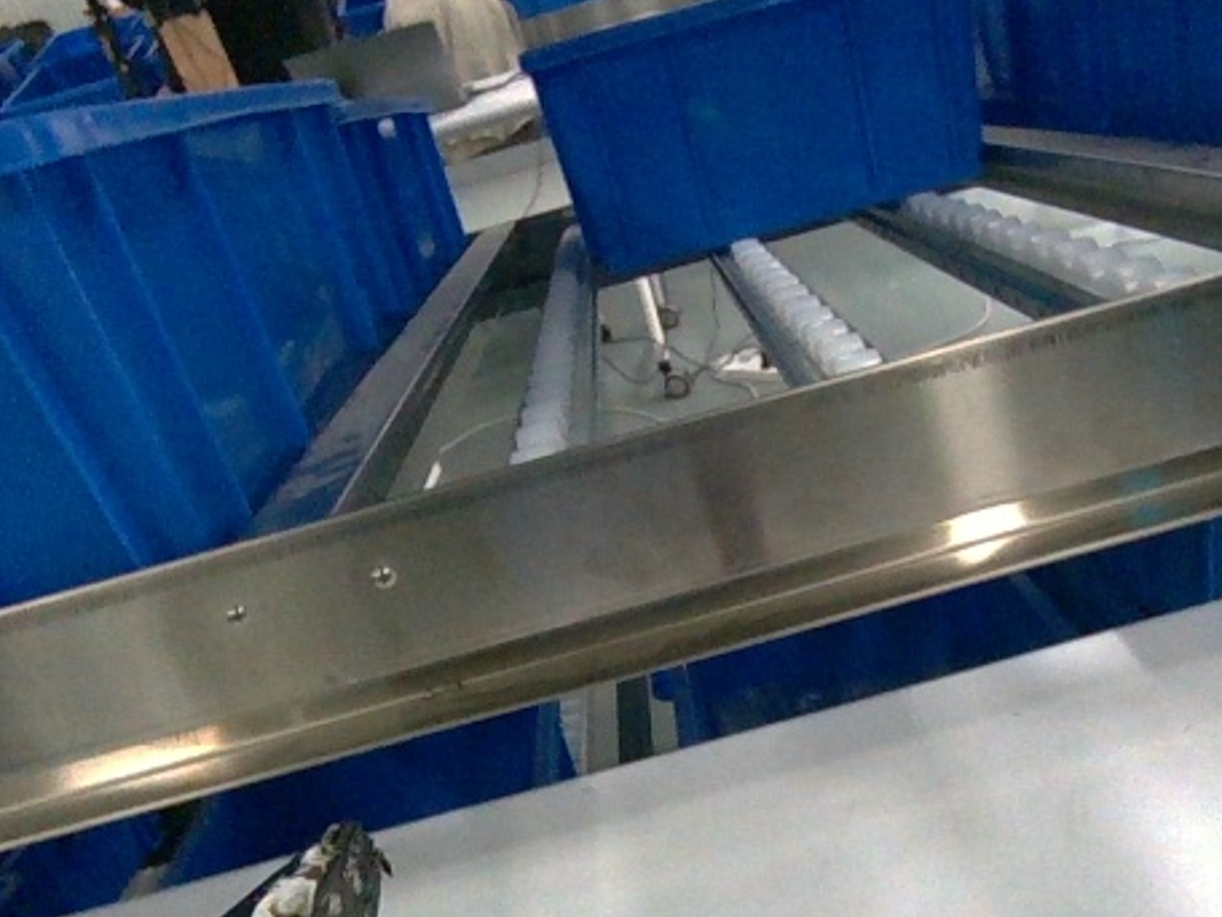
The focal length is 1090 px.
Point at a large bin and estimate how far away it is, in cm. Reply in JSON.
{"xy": [807, 100], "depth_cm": 81.6}
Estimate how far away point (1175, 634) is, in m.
0.507
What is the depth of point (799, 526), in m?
0.424
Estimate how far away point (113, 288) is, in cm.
37.0
